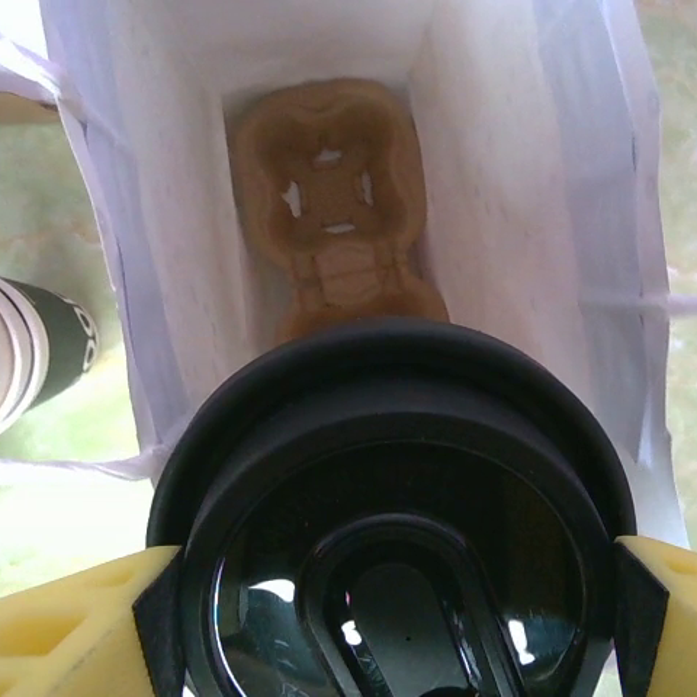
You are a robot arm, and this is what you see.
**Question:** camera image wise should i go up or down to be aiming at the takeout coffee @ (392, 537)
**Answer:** Up

